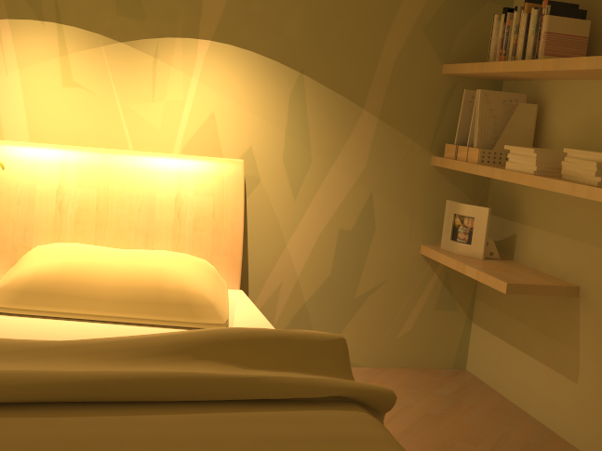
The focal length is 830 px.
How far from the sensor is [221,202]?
3.30 meters

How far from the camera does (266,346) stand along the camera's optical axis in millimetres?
2238

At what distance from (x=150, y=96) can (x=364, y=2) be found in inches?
38.8

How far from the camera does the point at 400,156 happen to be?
11.9 ft

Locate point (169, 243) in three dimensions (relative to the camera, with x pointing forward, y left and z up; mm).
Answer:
(3224, 516, -69)

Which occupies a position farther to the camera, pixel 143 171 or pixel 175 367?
pixel 143 171

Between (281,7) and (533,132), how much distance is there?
3.76 feet

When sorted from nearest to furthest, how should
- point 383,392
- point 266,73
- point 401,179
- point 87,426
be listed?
point 87,426
point 383,392
point 266,73
point 401,179

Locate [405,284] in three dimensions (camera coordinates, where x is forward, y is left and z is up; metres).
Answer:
(3.73, -0.47, -0.26)

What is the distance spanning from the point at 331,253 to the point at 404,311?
45cm

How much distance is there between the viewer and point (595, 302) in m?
3.01

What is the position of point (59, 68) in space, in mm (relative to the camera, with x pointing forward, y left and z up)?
(3178, 947, 615)

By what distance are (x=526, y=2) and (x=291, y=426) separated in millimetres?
2008

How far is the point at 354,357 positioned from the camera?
12.2 ft

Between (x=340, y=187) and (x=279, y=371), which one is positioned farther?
(x=340, y=187)

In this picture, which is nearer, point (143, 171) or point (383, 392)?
point (383, 392)

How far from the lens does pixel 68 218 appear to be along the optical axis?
10.2ft

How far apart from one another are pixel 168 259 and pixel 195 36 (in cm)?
98

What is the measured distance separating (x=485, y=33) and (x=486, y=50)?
2.9 inches

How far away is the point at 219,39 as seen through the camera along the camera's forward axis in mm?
3331

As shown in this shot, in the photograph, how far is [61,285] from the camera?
104 inches

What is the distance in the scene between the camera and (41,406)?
181 centimetres

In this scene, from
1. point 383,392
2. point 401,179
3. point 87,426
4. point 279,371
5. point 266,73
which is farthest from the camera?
point 401,179
